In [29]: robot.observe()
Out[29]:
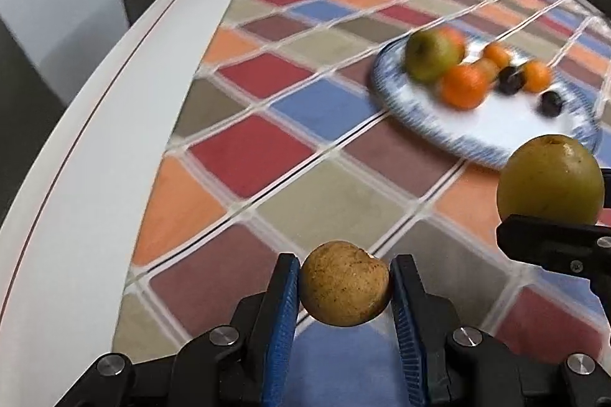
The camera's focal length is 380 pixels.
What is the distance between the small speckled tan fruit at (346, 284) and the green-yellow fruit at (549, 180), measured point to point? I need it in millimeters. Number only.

84

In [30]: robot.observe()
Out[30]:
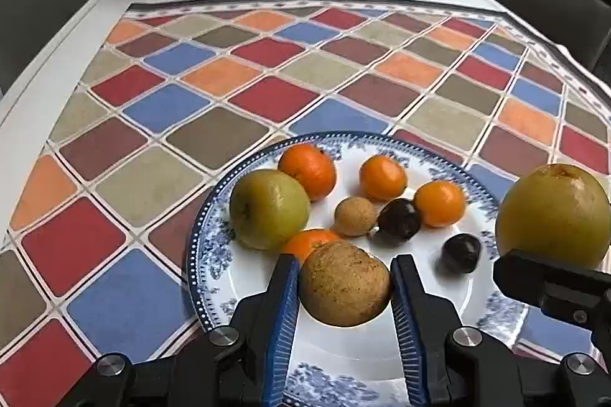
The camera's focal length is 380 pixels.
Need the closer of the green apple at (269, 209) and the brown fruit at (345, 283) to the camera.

brown fruit

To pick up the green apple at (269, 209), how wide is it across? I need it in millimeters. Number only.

48

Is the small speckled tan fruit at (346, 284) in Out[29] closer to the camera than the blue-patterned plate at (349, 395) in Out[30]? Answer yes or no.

yes

